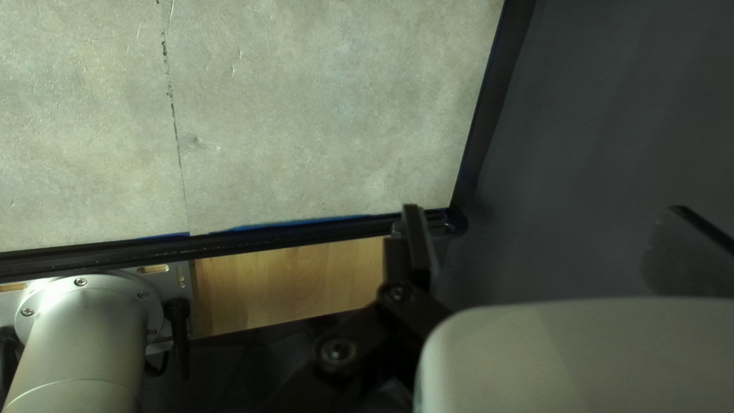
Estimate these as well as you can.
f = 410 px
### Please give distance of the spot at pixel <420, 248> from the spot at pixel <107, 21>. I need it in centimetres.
approximately 30.9 cm

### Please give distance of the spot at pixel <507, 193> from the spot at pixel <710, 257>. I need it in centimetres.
approximately 37.0 cm

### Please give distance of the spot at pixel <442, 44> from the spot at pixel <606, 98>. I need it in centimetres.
approximately 15.8 cm

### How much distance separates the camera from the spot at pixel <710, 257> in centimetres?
approximately 12.2 cm

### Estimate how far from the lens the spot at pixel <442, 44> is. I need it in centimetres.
approximately 39.9 cm

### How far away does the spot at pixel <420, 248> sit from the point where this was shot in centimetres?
approximately 11.8 cm

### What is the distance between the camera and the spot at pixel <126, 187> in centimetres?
approximately 36.6 cm

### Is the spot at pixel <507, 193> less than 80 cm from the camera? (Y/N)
Y

